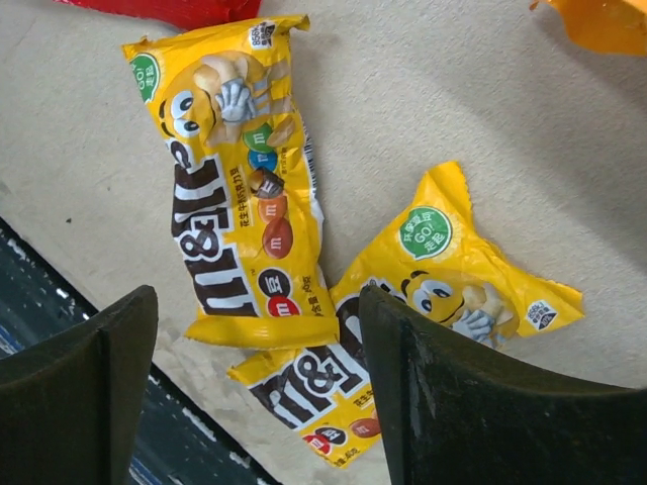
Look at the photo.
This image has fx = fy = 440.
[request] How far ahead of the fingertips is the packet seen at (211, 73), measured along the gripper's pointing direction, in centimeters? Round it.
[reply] 4
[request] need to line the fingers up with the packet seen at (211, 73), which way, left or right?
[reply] left
